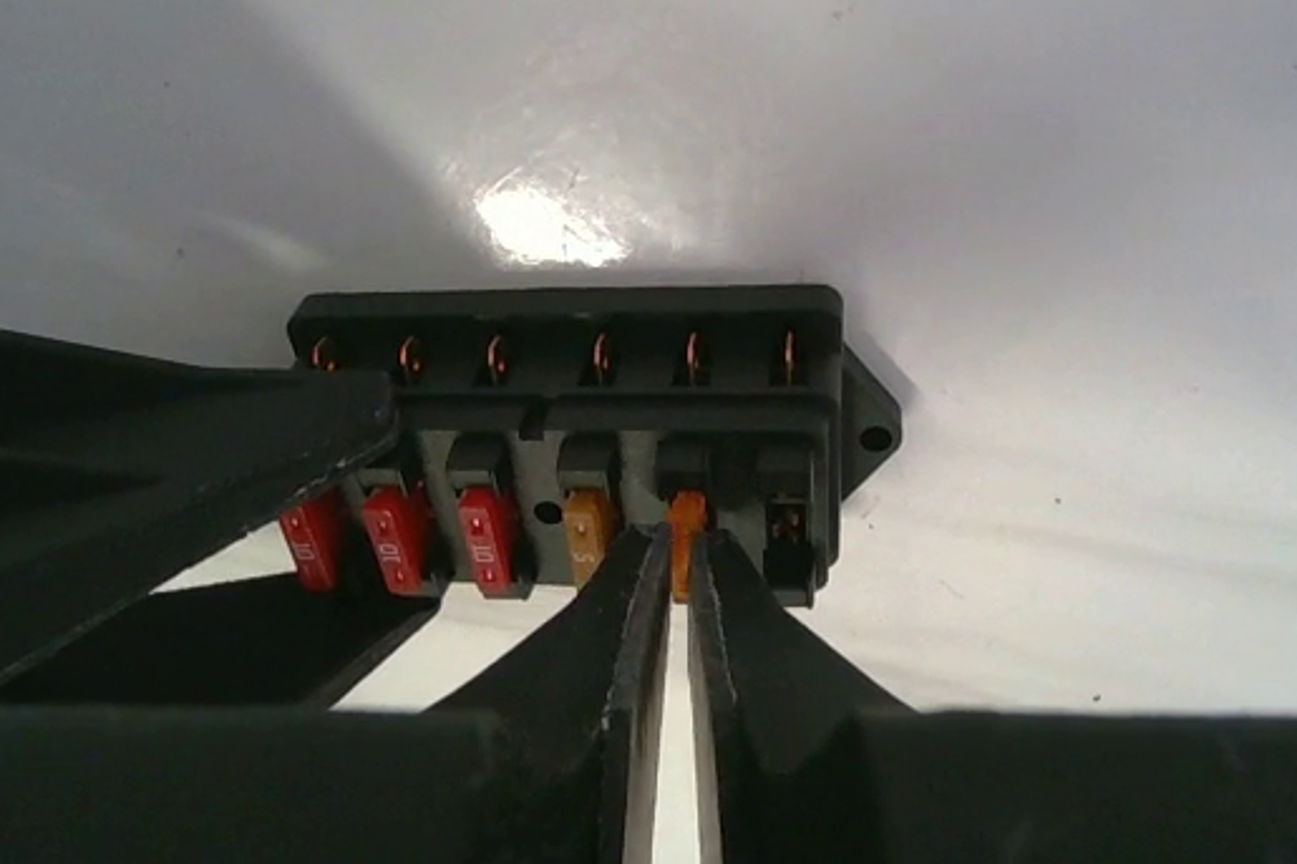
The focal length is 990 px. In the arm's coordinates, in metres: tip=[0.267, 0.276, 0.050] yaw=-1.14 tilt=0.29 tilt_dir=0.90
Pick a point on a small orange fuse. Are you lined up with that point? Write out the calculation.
Small orange fuse: at (691, 510)
Spot straight below the gripper: (666, 511)
Error right in the picture ≈ 0.005 m
Error up in the picture ≈ 0.004 m
Picture right, in the arm's axes = (cos(yaw), sin(yaw)) = (cos(-1.14), sin(-1.14)) = (0.418, -0.909)
Picture up, in the arm's axes = (-sin(yaw), cos(yaw)) = (0.909, 0.418)
Move = error right × picture right + error up × picture up = 0.005 × (0.418, -0.909) + 0.004 × (0.909, 0.418) = (0.006, -0.003) m
Target = tip + move = (0.267, 0.276) + (0.006, -0.003) = (0.273, 0.273) m
Distance to move = √(0.006² + (-0.003)²) = 0.007 m
Lined up (within 0.02 m)? 0.007 < 0.02, so yes
